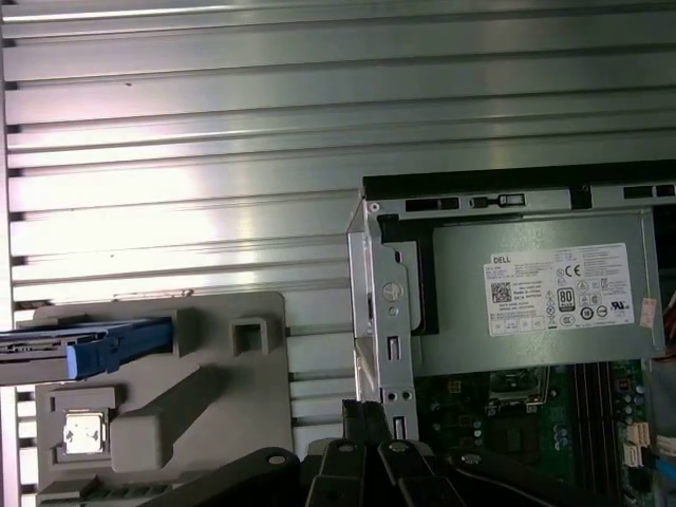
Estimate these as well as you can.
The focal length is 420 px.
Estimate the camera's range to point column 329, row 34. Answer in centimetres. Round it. 38
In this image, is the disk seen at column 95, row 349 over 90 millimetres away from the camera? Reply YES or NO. YES
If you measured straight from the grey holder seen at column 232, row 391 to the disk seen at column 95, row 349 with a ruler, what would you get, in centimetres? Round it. 16
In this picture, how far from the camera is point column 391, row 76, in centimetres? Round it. 38
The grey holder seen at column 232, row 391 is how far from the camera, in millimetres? 361
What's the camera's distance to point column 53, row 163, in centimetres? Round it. 37
